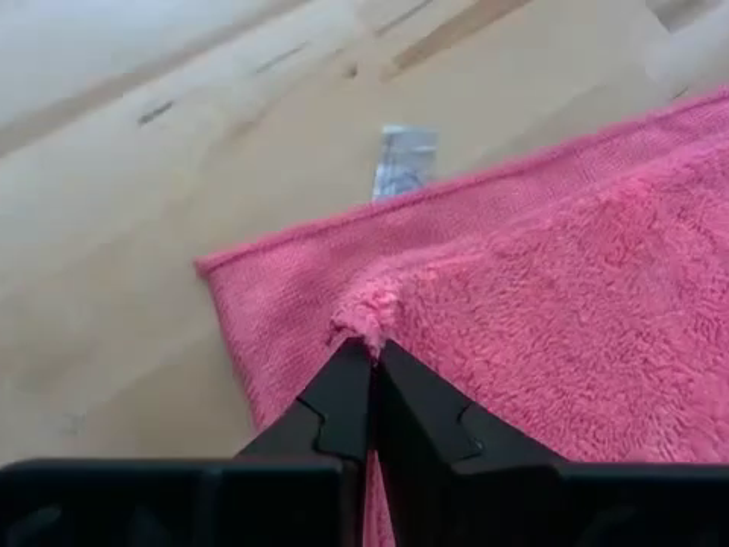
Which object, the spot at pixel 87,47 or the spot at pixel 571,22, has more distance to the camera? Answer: spot at pixel 571,22
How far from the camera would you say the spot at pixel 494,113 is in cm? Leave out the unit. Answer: 18.6
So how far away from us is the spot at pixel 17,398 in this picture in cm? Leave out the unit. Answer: 13.9
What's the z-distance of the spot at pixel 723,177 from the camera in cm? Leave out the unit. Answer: 18.9
